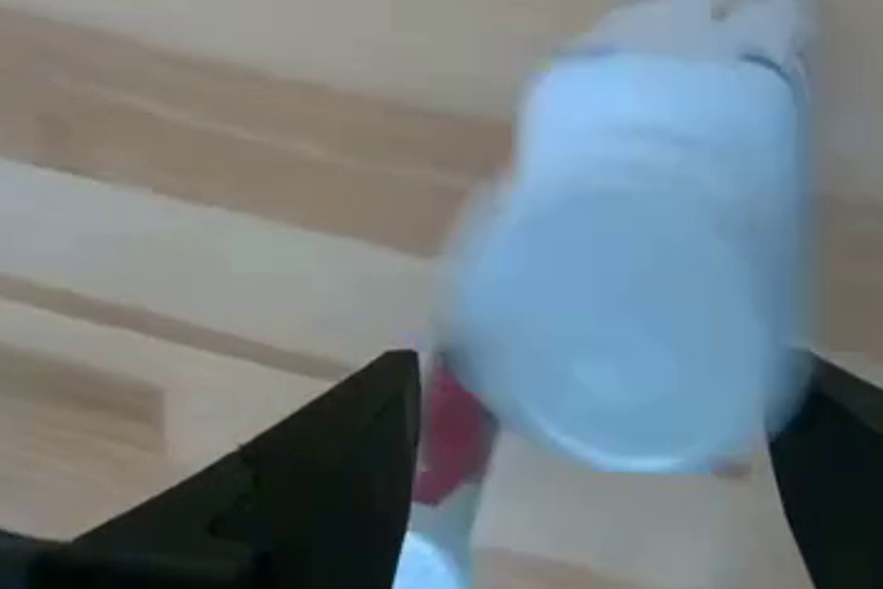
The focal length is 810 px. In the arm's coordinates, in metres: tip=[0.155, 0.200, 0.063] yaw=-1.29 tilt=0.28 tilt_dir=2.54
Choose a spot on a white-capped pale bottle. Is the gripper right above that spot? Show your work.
White-capped pale bottle: pixel (642, 305)
Going straight down, the gripper lands at: (595, 383)
Offset right in the picture ~ 0.006 m
Offset up in the picture ~ 0.020 m
Picture right, in the arm's axes = (cos(yaw), sin(yaw)) = (cos(-1.29), sin(-1.29)) = (0.277, -0.961)
Picture up, in the arm's axes = (-sin(yaw), cos(yaw)) = (0.961, 0.277)
Move = offset right * picture right + offset up * picture up = 0.006 * (0.277, -0.961) + 0.020 * (0.961, 0.277) = (0.021, 0.000) m
Goal = tip + move = (0.155, 0.200) + (0.021, 0.000) = (0.176, 0.200) m
Length of the move = sqrt(0.021**2 + 0.000**2) = 0.021 m
Lined up (within 0.02 m)? 0.021 >= 0.02, so no
